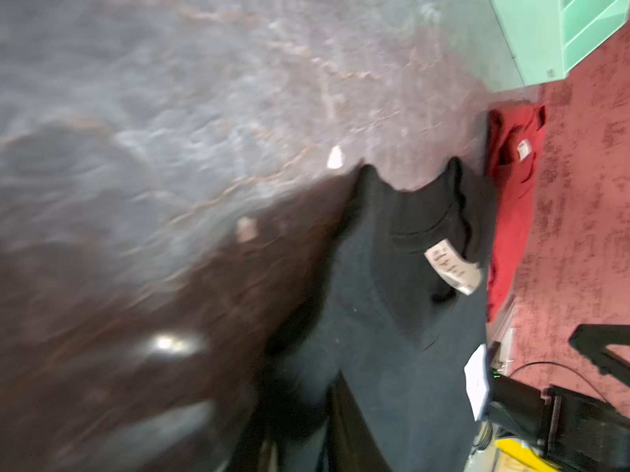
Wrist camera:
The depth of the small white printed label at column 460, row 272 is 19 centimetres.
Seen from the wrist camera, the small white printed label at column 460, row 272 is offset from the fingertips by 11 centimetres to the right.
